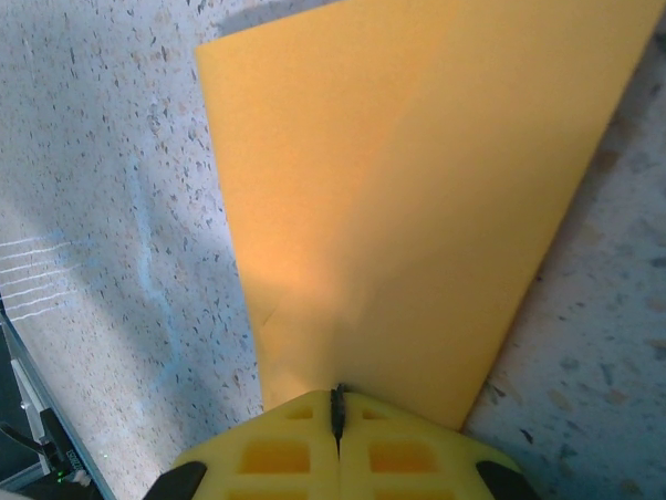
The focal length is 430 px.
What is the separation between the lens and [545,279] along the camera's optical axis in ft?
0.187

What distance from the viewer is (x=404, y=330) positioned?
76 millimetres

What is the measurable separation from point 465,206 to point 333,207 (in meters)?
0.027

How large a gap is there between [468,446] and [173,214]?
10.3 centimetres

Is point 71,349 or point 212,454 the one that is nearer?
point 212,454

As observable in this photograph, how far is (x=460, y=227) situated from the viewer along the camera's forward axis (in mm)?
64

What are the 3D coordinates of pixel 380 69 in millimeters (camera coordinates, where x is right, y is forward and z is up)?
(7, 67, 28)

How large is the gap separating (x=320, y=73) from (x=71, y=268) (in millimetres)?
218

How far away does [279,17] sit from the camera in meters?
0.080

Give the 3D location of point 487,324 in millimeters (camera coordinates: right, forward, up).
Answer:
(23, 64, -11)

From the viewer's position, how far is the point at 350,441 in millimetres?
68

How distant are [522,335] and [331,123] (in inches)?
1.83

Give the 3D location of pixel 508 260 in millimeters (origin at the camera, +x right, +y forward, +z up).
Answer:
(24, 60, -1)

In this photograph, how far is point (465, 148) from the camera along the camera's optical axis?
0.060 m

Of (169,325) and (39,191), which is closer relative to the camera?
(169,325)

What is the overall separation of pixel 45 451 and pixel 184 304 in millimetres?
404

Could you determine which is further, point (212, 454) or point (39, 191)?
point (39, 191)

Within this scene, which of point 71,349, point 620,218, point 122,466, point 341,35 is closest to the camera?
point 620,218

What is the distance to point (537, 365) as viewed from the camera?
0.199 feet

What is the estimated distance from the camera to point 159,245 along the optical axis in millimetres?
143

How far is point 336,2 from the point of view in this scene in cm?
6.9

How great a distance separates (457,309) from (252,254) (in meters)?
0.054

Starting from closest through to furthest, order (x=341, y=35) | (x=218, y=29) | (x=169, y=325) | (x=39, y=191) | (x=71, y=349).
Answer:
(x=341, y=35) → (x=218, y=29) → (x=169, y=325) → (x=39, y=191) → (x=71, y=349)
